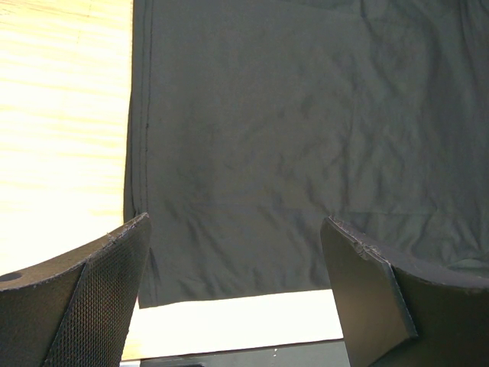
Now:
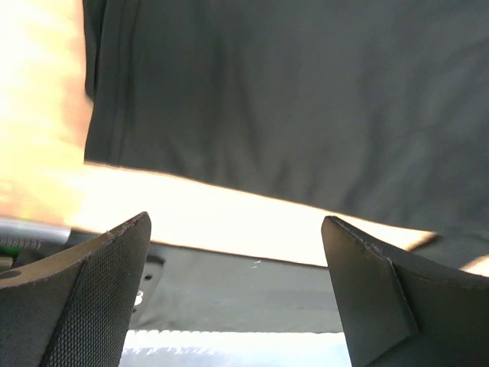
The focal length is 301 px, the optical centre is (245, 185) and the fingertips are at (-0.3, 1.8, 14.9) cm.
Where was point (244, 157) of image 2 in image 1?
[228, 275]
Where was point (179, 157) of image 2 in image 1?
[189, 288]
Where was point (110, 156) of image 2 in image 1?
[152, 301]
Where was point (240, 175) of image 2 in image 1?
[230, 287]
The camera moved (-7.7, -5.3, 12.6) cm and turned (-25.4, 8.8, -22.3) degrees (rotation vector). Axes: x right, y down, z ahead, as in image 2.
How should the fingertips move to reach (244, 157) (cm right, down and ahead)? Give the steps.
In image 1: (228, 275)
Lens distortion: small
With the camera's turn undone = (228, 275) rotated by (25.4, -8.8, 22.3) degrees = (175, 120)
Shift in x = 175 - 244 = -69 px
Pixels from centre = 175 - 245 = -70 px
Depth = (focal length * move right - pixels from centre * move ahead) / shift = (301 * (-7.7) - (-70) * 12.6) / (-69) = (-2317.7 - (-882)) / (-69) = -1435.7 / (-69) = 20.8 cm
Right of the camera = (x - centre x) * depth / focal length = (244 - 245) * 20.8 / 301 = -0.1 cm
Down from the camera = (y - centre y) * depth / focal length = (157 - 185) * 20.8 / 301 = -1.9 cm
From the fingertips = (right, down, depth) - fingertips = (-0.1, -1.9, 20.8) - (-0.3, 1.8, 14.9) = (0.2, -3.7, 5.9) cm
Is that point where the fingertips would close? no
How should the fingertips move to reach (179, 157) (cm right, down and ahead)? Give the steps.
In image 1: (189, 288)
Lens distortion: small
With the camera's turn undone = (189, 288) rotated by (25.4, -8.8, 22.3) degrees = (133, 117)
Shift in x = 133 - 179 = -46 px
Pixels from centre = 133 - 245 = -112 px
Depth = (focal length * move right - pixels from centre * move ahead) / shift = (301 * (-7.7) - (-112) * 12.6) / (-46) = (-2317.7 - (-1411.2)) / (-46) = -906.5 / (-46) = 19.7 cm
Right of the camera = (x - centre x) * depth / focal length = (179 - 245) * 19.7 / 301 = -4.3 cm
Down from the camera = (y - centre y) * depth / focal length = (157 - 185) * 19.7 / 301 = -1.8 cm
From the fingertips = (right, down, depth) - fingertips = (-4.3, -1.8, 19.7) - (-0.3, 1.8, 14.9) = (-4.0, -3.6, 4.8) cm
Is that point where the fingertips would close? no
